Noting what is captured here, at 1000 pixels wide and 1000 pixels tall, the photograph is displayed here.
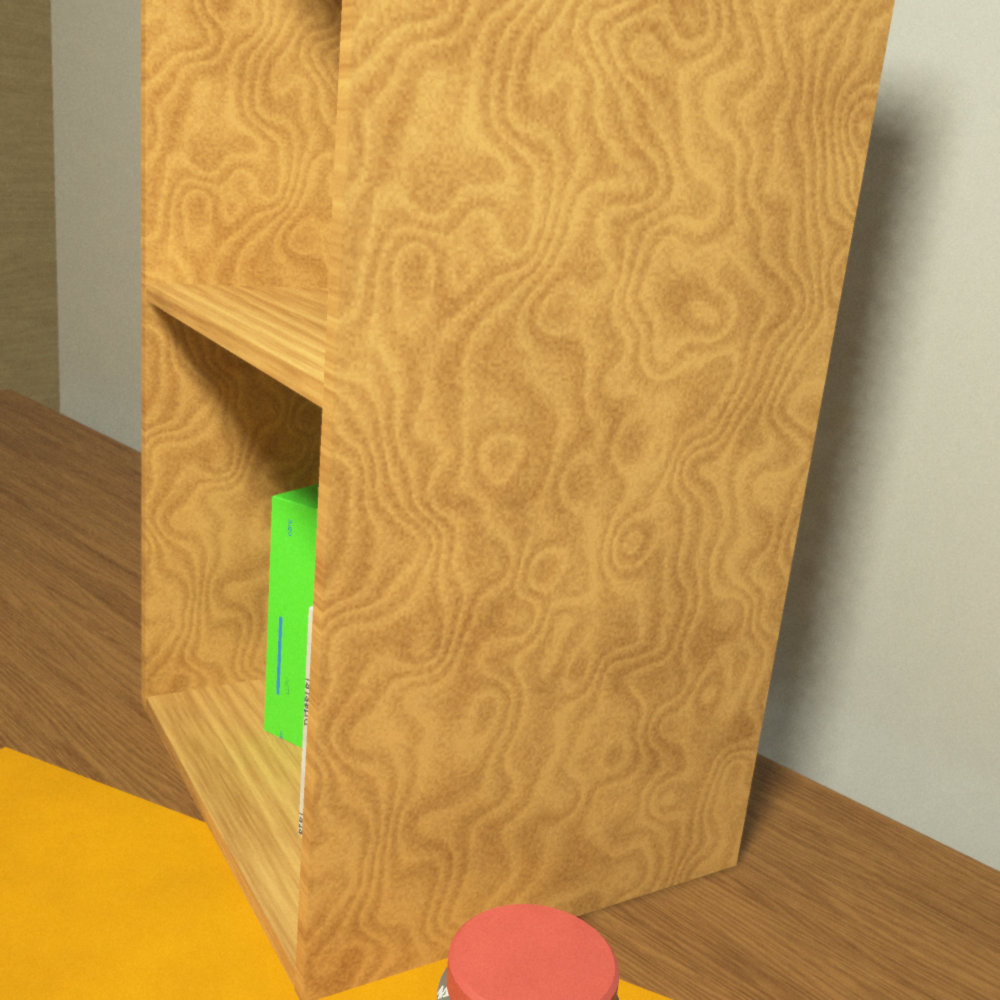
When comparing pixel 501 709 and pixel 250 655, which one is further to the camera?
pixel 250 655

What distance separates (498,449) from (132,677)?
1.549 feet

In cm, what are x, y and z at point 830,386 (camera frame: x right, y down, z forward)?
(24.8, -8.5, 82.1)

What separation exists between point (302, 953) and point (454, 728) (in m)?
0.130

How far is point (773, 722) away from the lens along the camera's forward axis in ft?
2.951

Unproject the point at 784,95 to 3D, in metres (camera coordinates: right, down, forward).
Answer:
(0.134, -0.190, 0.516)

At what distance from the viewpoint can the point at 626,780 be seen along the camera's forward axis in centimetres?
60.2

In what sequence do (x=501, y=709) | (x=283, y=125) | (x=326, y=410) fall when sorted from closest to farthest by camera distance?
(x=326, y=410) → (x=501, y=709) → (x=283, y=125)

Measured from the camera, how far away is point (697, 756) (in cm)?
62.6

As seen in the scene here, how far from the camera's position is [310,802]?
1.646ft

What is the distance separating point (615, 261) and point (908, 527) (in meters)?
0.407

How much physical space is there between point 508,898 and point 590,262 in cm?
33.4

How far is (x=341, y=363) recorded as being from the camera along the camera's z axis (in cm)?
44.2

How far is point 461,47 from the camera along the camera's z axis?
16.84 inches

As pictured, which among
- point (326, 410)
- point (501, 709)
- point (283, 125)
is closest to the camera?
point (326, 410)

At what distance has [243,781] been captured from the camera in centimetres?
69.3

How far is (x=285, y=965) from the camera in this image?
21.73 inches

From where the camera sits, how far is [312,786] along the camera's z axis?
498mm

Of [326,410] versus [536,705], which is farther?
[536,705]

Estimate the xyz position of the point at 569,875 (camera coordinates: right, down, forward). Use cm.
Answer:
(3.8, 20.6, 60.1)

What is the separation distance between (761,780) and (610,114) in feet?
1.636

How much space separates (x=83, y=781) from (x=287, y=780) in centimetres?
12.9

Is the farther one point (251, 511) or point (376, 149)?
point (251, 511)
